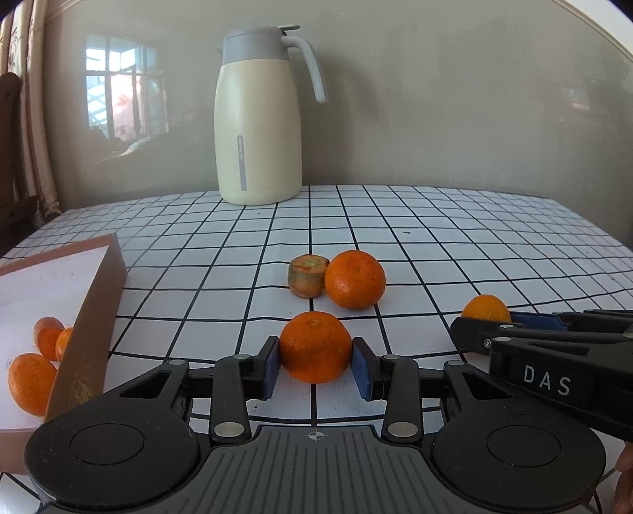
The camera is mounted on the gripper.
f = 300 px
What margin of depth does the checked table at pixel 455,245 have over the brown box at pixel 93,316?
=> 15.2 centimetres.
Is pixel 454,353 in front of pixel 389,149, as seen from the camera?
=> Yes.
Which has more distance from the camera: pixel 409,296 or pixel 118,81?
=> Pixel 118,81.
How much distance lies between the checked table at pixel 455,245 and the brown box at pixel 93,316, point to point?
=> 33.8 centimetres.
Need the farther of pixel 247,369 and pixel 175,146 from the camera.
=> Pixel 175,146.
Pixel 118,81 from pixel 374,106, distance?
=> 52.0 centimetres.
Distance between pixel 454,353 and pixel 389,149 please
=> 44.2 centimetres.
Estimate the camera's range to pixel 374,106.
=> 46.6 centimetres.
